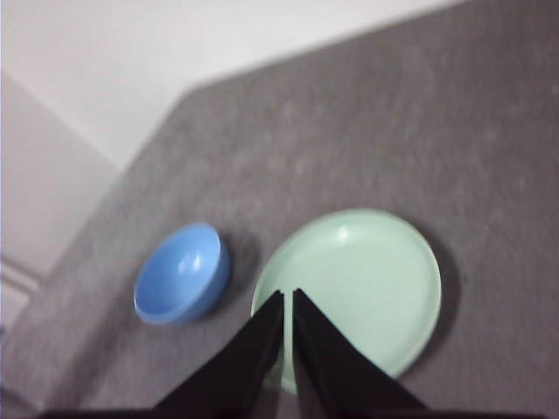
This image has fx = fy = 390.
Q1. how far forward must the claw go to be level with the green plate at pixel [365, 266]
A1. Still 26.5 cm.

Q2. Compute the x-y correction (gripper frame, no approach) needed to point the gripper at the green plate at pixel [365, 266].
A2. The gripper should go 8.4 cm right and 13.8 cm down.

